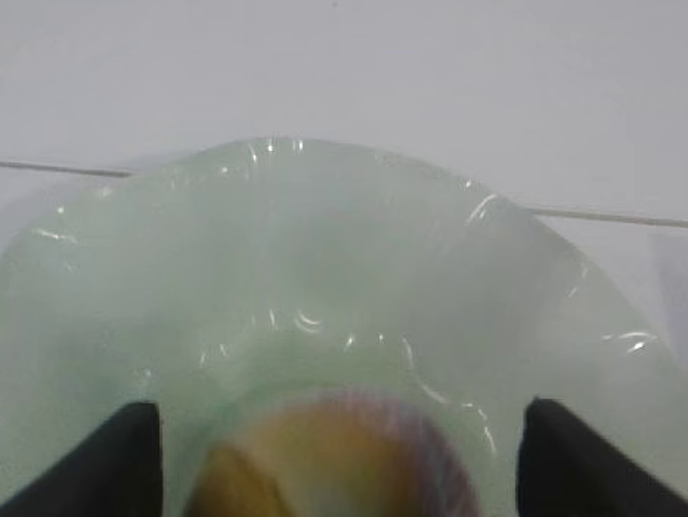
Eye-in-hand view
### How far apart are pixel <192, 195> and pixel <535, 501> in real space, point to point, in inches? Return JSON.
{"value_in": 5.8}

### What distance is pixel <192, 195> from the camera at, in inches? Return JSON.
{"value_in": 8.8}

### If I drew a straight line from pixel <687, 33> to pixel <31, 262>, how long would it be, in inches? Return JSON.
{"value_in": 15.3}

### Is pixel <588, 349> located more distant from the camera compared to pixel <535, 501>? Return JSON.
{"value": true}

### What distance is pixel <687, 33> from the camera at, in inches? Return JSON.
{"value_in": 16.8}

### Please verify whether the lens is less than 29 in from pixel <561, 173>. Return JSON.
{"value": true}

